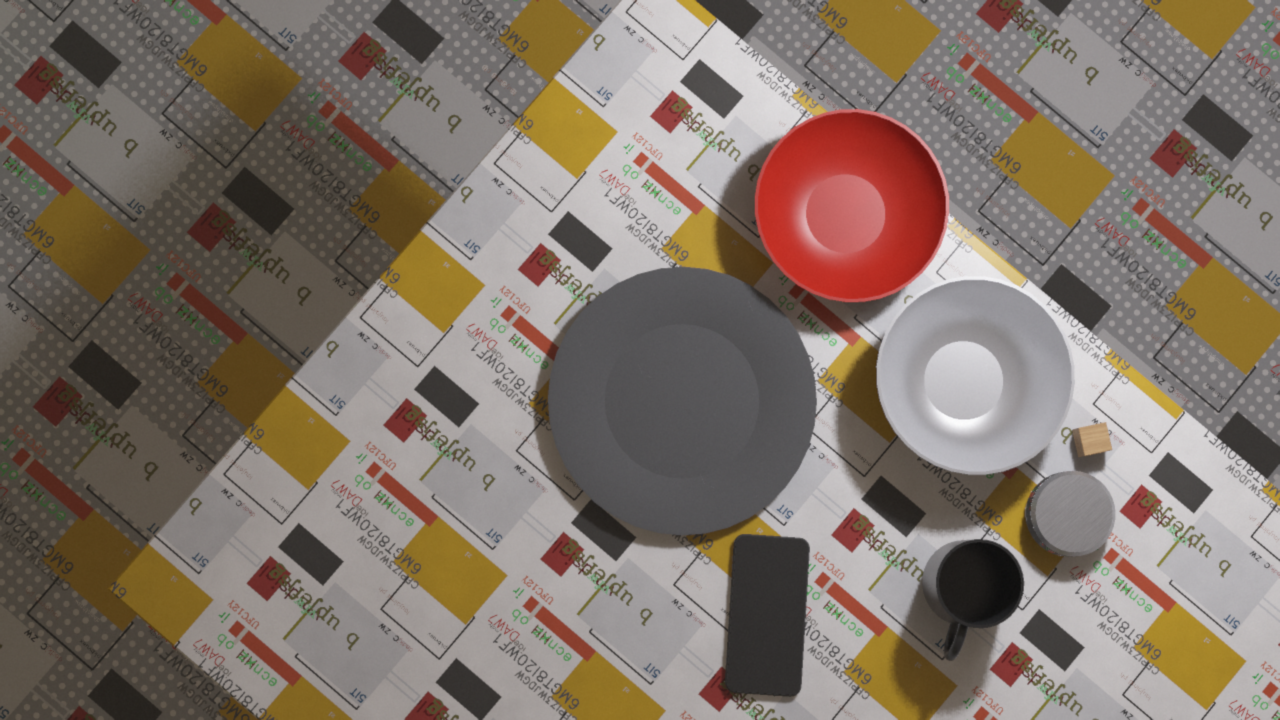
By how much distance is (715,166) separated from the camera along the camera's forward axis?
2250mm

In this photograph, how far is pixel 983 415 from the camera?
7.317 feet

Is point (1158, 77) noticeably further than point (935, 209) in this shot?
Yes

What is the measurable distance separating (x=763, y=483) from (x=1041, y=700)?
1.159 feet

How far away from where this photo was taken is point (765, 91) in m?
2.259

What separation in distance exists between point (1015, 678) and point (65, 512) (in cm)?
132.8

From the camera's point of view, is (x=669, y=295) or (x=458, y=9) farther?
(x=458, y=9)

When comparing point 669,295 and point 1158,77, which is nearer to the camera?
point 669,295

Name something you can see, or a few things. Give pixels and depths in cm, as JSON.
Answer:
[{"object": "mug", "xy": [972, 587], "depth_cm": 221.4}, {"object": "bowl", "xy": [975, 375], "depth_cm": 223.4}]

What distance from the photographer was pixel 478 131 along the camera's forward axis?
296.0cm

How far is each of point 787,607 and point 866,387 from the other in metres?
0.236

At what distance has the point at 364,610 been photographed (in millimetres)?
2199

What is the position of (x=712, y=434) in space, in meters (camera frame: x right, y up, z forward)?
(0.073, -0.075, 2.221)

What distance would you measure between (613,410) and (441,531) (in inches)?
8.29

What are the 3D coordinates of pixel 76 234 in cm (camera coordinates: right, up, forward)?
(-74.8, 16.7, 293.2)

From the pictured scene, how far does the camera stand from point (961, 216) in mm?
2968

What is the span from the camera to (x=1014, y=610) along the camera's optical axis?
6.995 feet

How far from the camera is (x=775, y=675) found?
219.6 centimetres
